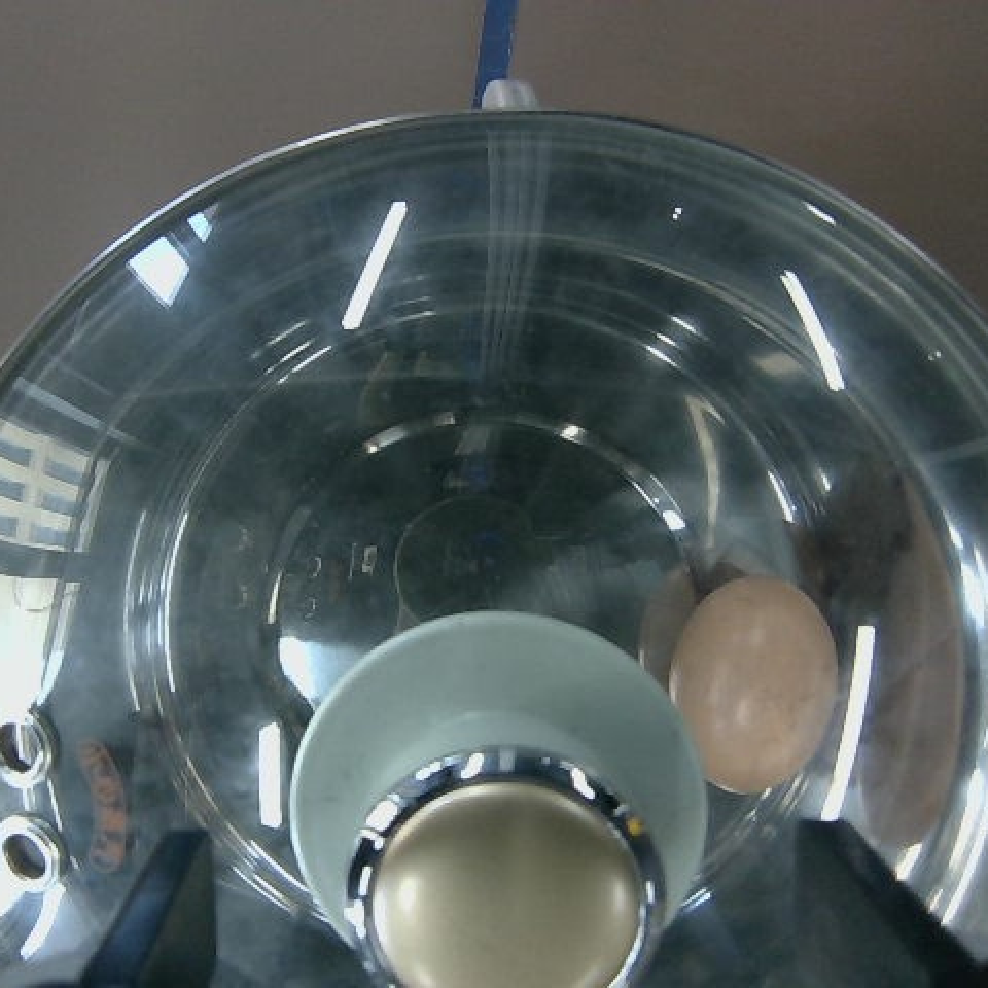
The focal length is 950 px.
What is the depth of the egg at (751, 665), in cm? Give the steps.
Real size ≈ 4.9 cm
Endpoints: (718, 589), (797, 770)
Apparent size = √((797 − 718)² + (770 − 589)²) = 197 px
Distance = focal length × real size ÷ apparent size = 950 × 4.9 ÷ 197 = 23.6 cm
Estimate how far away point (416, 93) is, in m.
0.309
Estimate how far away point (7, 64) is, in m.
0.312
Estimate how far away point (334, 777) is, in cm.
15.0
